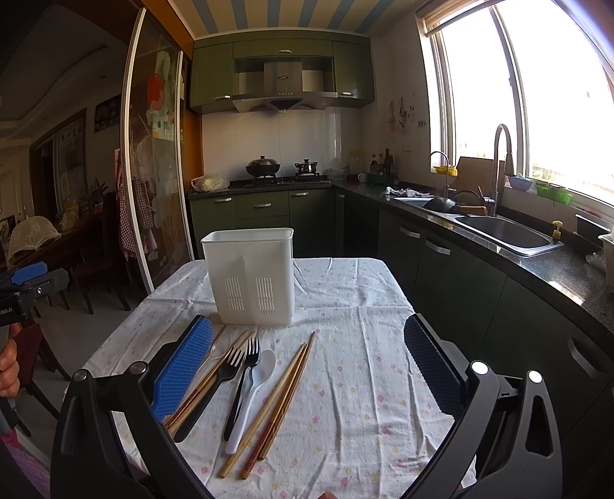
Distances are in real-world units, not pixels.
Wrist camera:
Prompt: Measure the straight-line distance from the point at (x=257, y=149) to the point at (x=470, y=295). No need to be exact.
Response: ~2.3m.

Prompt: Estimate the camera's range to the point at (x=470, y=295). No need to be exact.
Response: ~0.6m.

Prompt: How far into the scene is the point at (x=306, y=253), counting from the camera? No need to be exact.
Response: ~2.2m.

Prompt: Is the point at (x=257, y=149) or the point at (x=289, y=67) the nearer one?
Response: The point at (x=289, y=67).

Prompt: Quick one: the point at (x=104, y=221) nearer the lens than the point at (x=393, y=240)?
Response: No.

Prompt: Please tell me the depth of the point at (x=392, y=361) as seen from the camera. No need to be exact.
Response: ~0.3m.

